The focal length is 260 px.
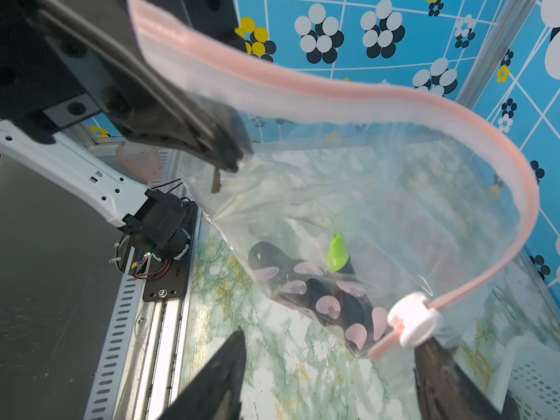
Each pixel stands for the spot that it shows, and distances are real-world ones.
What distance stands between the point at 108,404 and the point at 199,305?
0.551 feet

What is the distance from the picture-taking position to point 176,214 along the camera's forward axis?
48.9cm

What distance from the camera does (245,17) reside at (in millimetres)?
509

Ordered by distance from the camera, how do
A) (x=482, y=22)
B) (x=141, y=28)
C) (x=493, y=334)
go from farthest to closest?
(x=482, y=22)
(x=493, y=334)
(x=141, y=28)

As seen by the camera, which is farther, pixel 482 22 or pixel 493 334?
pixel 482 22

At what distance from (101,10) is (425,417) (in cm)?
14.5

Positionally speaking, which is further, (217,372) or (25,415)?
(25,415)

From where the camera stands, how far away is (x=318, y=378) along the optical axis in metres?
0.44

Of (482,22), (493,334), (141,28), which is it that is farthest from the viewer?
(482,22)

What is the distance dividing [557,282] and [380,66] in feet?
1.93

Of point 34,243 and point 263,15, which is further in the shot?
point 34,243

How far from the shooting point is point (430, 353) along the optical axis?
0.249ft

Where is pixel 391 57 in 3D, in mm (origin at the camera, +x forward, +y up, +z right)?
(558, 337, 263)

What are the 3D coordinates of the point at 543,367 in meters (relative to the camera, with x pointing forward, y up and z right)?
(0.332, -0.223, 0.392)

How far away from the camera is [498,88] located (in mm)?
543

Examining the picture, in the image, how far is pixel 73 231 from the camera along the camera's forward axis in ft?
2.02

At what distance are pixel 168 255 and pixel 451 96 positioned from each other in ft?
2.60

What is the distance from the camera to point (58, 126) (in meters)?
0.13

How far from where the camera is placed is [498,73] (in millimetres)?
536

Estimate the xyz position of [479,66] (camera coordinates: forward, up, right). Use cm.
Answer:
(56.3, 33.9, 50.4)

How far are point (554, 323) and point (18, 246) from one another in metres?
1.07

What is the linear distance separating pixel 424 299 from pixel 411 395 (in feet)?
1.47

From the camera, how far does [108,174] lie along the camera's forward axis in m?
0.43
